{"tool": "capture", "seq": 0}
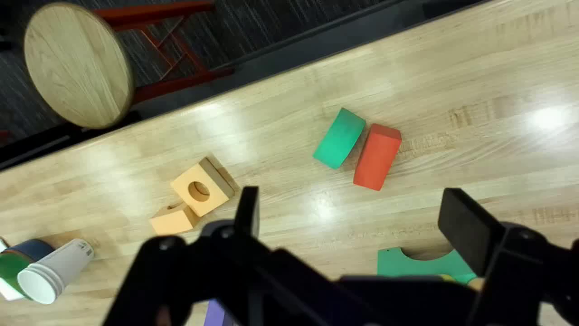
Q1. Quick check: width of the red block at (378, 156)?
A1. 40 mm.

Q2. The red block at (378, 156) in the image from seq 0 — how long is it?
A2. 82 mm.

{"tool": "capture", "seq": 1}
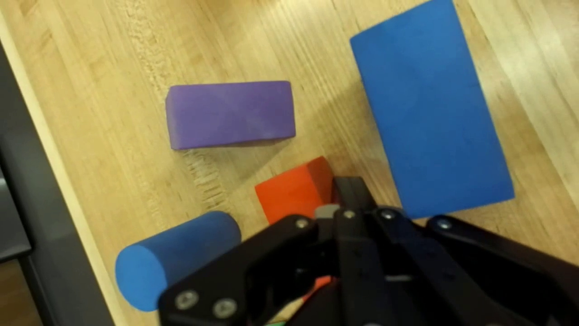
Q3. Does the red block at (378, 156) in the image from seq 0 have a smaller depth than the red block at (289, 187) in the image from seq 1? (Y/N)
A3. N.

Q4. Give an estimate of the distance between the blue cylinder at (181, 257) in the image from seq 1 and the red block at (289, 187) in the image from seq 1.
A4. 74 mm.

